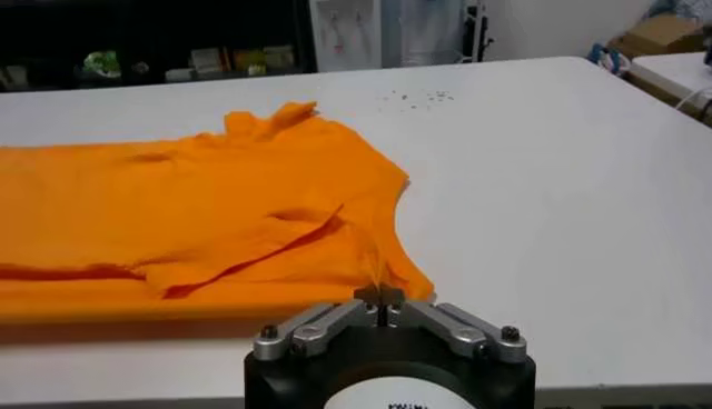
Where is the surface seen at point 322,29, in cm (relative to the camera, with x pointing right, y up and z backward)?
(-16.6, 76.7, -157.7)

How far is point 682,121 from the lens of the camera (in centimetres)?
43.2

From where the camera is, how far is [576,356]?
215mm

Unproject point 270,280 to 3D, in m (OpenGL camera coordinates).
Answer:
(-0.066, -0.055, -0.268)

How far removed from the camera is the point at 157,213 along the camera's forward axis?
0.350m

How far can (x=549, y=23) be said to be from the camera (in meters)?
1.916

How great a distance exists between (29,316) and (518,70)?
69.4 centimetres

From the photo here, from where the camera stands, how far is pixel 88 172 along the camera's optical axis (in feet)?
1.375

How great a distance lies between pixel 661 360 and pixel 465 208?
0.171 meters

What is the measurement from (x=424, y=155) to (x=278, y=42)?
171.7 cm

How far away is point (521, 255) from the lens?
282 millimetres

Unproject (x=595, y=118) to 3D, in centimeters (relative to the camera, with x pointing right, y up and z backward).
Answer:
(29.9, 11.1, -45.8)

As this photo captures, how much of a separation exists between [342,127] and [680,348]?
1.249 feet

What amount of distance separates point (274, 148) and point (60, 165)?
25.6cm

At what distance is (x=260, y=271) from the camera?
0.909 feet

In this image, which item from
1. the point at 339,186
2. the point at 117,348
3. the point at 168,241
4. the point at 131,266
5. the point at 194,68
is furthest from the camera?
the point at 194,68

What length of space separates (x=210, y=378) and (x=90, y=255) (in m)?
0.174

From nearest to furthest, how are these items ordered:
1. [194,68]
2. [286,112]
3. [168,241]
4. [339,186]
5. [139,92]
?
1. [168,241]
2. [339,186]
3. [286,112]
4. [139,92]
5. [194,68]

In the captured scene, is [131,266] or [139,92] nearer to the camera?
[131,266]

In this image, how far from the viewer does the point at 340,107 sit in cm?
54.3

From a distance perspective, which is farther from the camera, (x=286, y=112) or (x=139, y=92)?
(x=139, y=92)

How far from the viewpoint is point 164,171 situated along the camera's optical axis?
0.412 m

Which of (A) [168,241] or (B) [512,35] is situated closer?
(A) [168,241]
